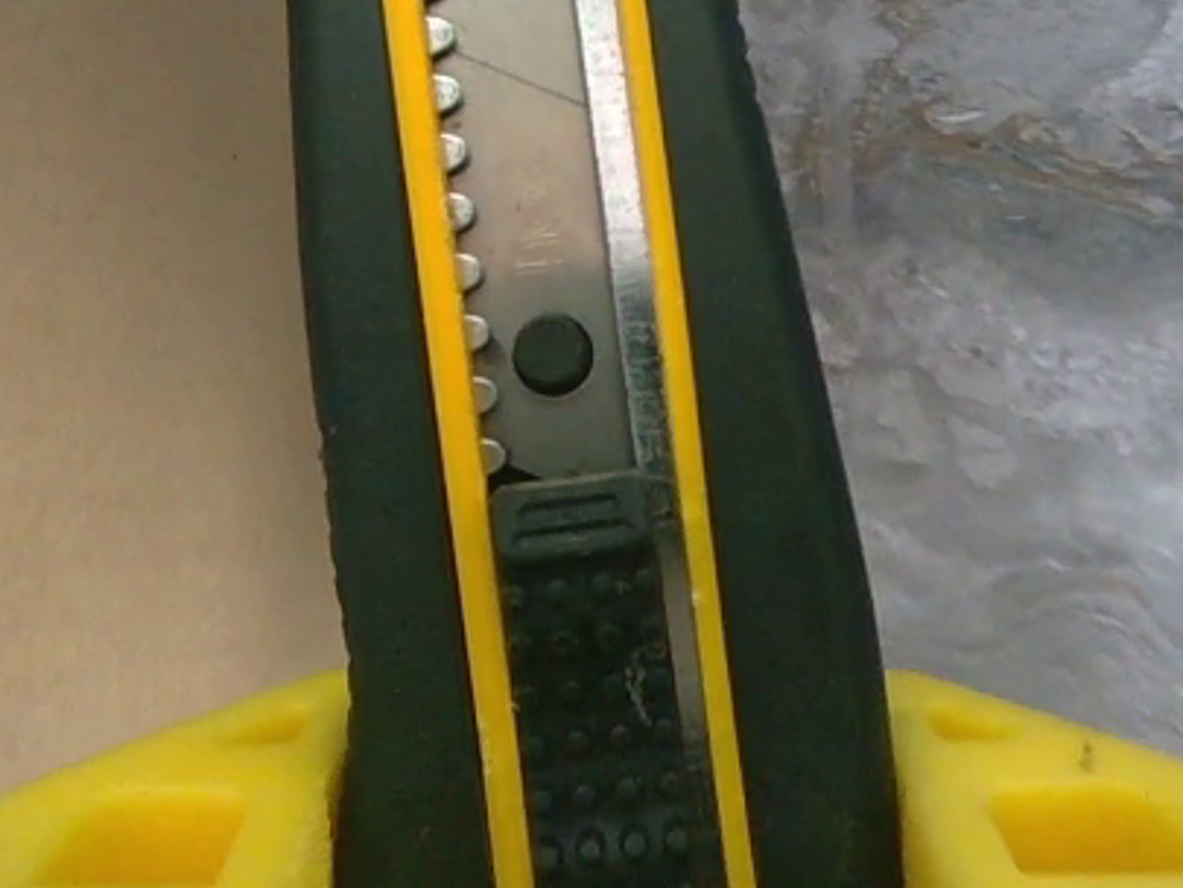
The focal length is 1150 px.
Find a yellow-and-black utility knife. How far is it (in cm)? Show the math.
Pixel: (550, 328)
Endpoints: (309, 312), (799, 289)
Size in pixels = √((799 - 309)² + (312 - 289)²) = 491 px
Real size ≈ 3.3 cm
Depth = focal length · real size / size in pixels = 1150 · 3.3 / 491 = 7.7 cm
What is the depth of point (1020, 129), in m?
0.258
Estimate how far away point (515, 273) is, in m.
0.079
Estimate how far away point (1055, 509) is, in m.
0.239
